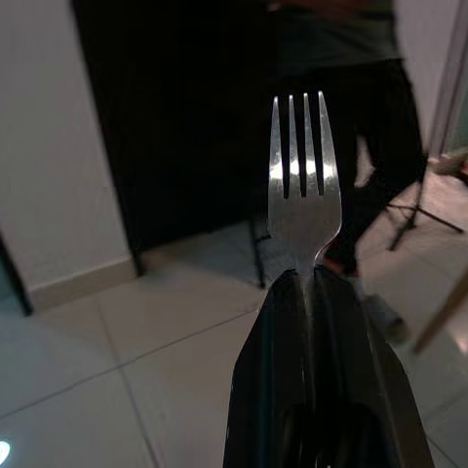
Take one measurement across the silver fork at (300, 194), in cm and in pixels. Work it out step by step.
True size ≈ 2.2 cm
Edges: (268, 194), (339, 194)
Size in the image = 339 - 268 = 71 px
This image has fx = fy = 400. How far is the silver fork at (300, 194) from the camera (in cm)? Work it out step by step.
Depth = focal length * true size / size in the image = 400 * 2.2 / 71 = 12.4 cm
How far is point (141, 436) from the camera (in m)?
0.885
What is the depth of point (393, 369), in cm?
7.3
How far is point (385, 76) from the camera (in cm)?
92.8
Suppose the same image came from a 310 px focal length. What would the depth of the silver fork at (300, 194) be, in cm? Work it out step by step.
Depth = focal length * true size / size in the image = 310 * 2.2 / 71 = 9.6 cm
